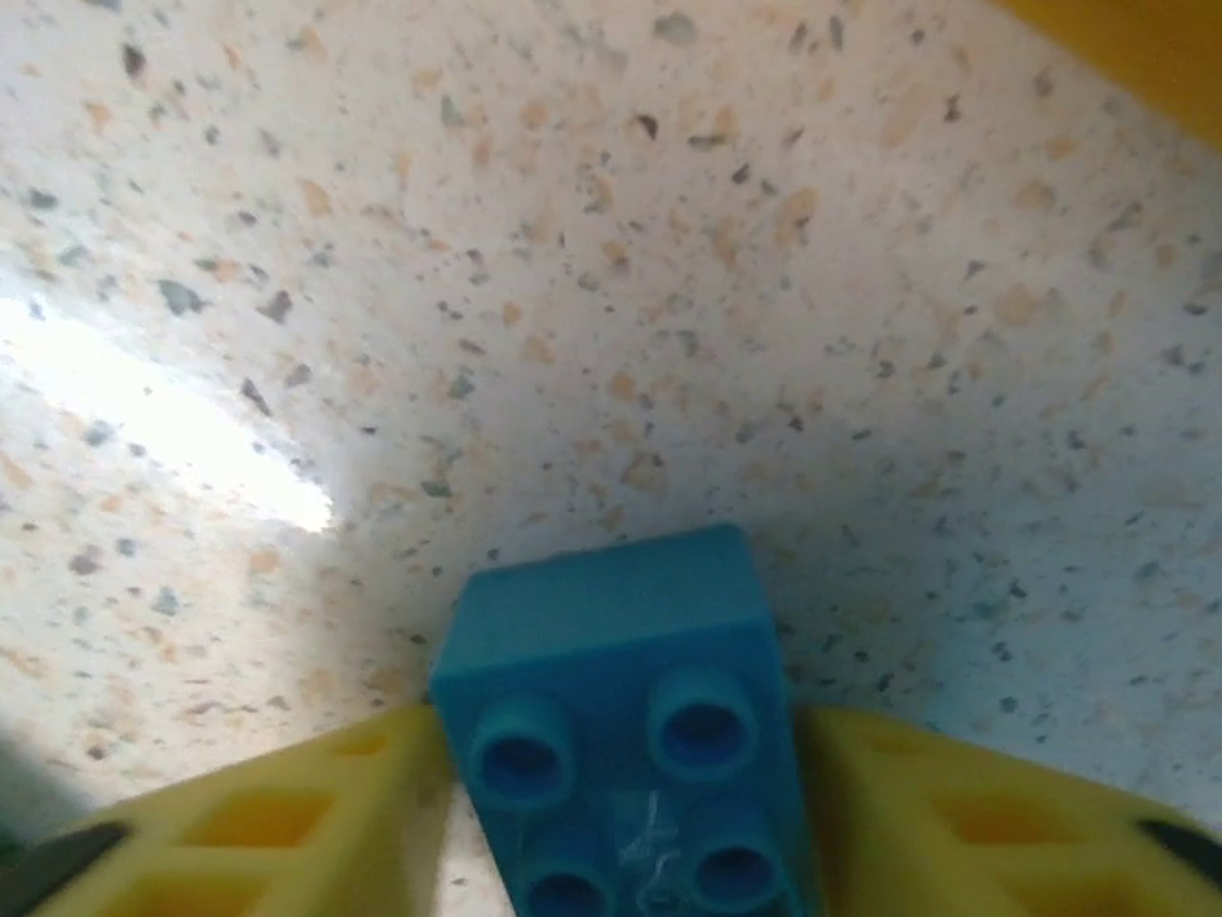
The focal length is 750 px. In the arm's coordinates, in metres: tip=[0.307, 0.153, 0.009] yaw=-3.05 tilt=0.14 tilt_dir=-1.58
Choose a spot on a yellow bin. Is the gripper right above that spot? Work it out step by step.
Yellow bin: at (1127, 46)
Where the gripper would land: (624, 743)
Offset right in the image ≈ 0.043 m
Offset up in the image ≈ 0.075 m
Image right, in the arm's axes = (cos(yaw), sin(yaw)) = (cos(-3.05), sin(-3.05)) = (-0.996, -0.091)
Image up, in the arm's axes = (-sin(yaw), cos(yaw)) = (0.091, -0.996)
Move = offset right × image right + offset up × image up = 0.043 × (-0.996, -0.091) + 0.075 × (0.091, -0.996) = (-0.036, -0.079) m
Target = tip + move = (0.307, 0.153) + (-0.036, -0.079) = (0.271, 0.074) m
Length of the move = √((-0.036)² + (-0.079)²) = 0.087 m
Lined up (within 0.02 m)? 0.087 ≥ 0.02, so no
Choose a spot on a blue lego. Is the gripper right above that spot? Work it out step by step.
Blue lego: at (621, 709)
Where the gripper would land: (624, 743)
Offset right in the image ≈ -0.001 m
Offset up in the image ≈ 0.019 m
Image right, in the arm's axes = (cos(yaw), sin(yaw)) = (cos(-3.05), sin(-3.05)) = (-0.996, -0.091)
Image up, in the arm's axes = (-sin(yaw), cos(yaw)) = (0.091, -0.996)
Move = offset right × image right + offset up × image up = -0.001 × (-0.996, -0.091) + 0.019 × (0.091, -0.996) = (0.003, -0.019) m
Target = tip + move = (0.307, 0.153) + (0.003, -0.019) = (0.310, 0.134) m
Length of the move = √(0.003² + (-0.019)²) = 0.019 m
Lined up (within 0.02 m)? 0.019 < 0.02, so yes
